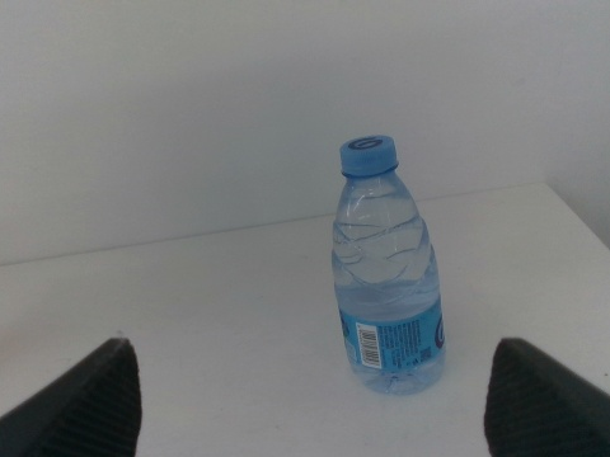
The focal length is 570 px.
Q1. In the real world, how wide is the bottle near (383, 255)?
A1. 0.060 metres

